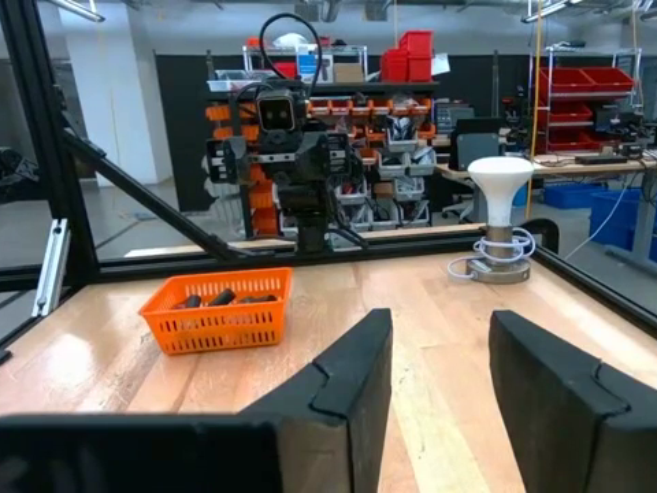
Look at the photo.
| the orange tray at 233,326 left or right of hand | left |
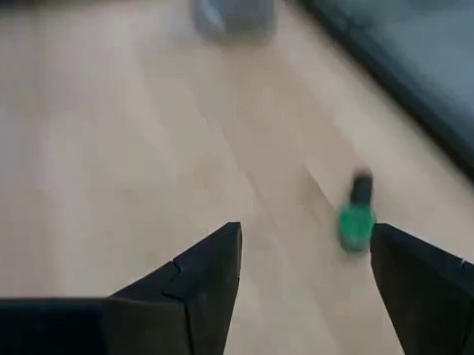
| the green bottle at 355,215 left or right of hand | right |
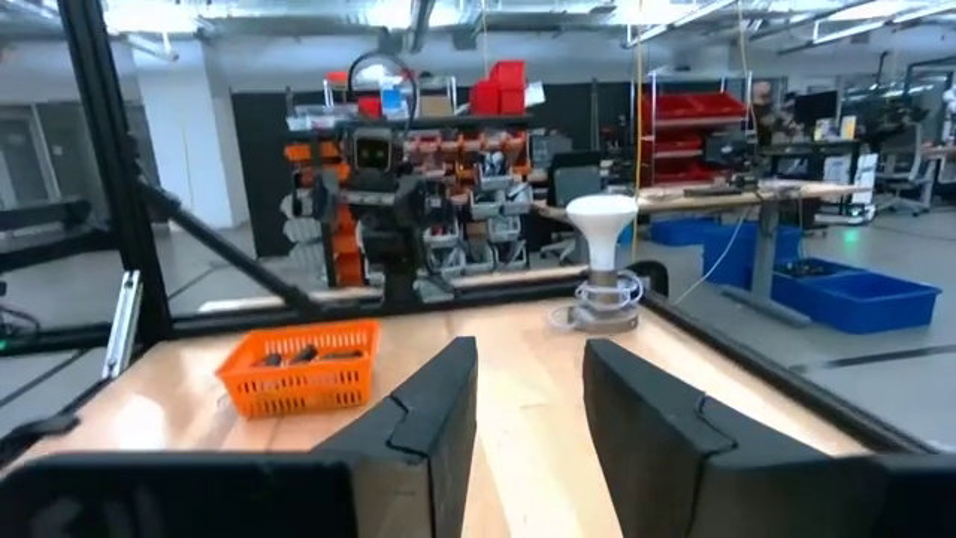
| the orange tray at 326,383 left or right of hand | left |
